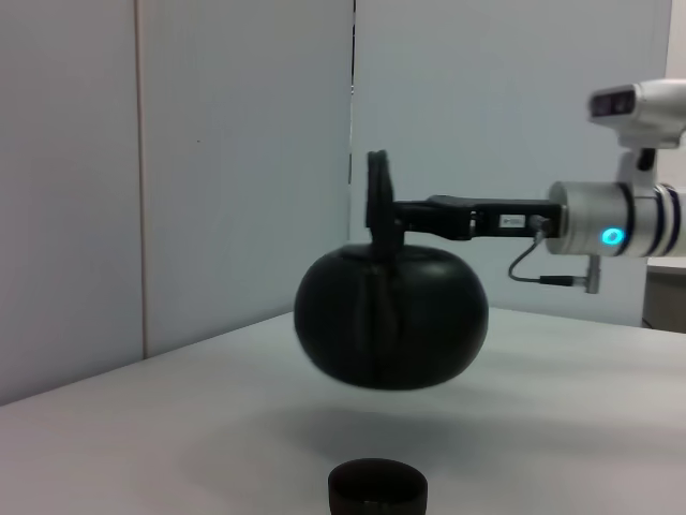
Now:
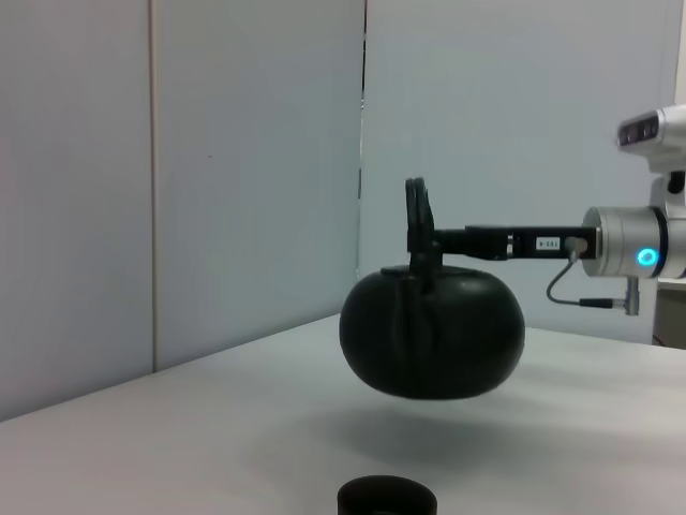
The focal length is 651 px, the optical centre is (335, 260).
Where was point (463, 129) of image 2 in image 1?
[451, 114]
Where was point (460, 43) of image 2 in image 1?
[448, 28]
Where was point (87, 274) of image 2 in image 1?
[74, 261]
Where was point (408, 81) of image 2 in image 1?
[397, 66]
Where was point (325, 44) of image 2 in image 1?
[312, 29]
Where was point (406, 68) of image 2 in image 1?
[394, 53]
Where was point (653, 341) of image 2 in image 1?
[642, 324]
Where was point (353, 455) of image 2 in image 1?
[343, 439]
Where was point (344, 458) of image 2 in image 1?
[334, 442]
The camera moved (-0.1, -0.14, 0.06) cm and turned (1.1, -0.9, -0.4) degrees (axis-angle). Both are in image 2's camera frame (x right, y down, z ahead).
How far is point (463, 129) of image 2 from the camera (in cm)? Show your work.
In image 1: (451, 114)
Lens distortion: small
Corrected for the turn = (451, 114) rotated by (-1.1, 0.9, 0.4) degrees = (462, 128)
Shift in x = 462 - 463 = -1 px, too small to triangulate
Depth ≈ 87.7 cm
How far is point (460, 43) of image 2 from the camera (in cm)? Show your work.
In image 1: (448, 28)
Lens distortion: small
Corrected for the turn = (448, 28) rotated by (-1.1, 0.9, 0.4) degrees = (459, 42)
Shift in x = 459 - 460 = -1 px, too small to triangulate
Depth ≈ 86.8 cm
